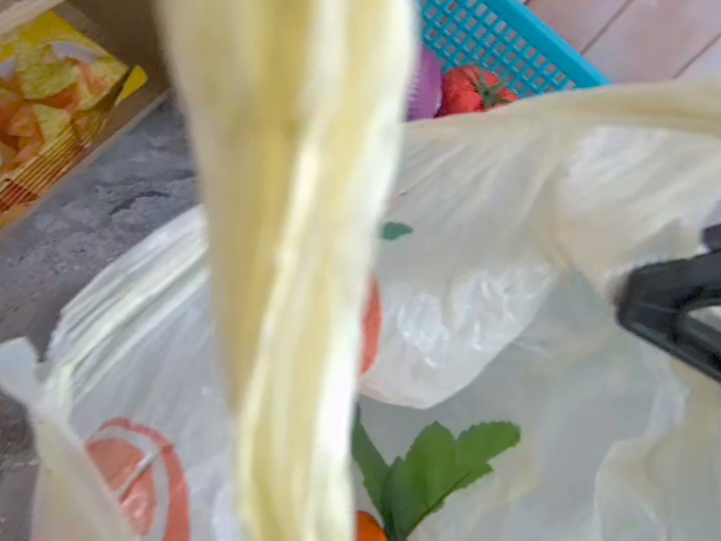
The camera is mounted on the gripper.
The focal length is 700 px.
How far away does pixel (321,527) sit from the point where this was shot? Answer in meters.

0.08

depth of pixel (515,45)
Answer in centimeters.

57

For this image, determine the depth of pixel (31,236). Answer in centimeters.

36

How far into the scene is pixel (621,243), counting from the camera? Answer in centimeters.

17

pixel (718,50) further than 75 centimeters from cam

no

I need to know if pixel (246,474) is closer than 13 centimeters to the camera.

yes

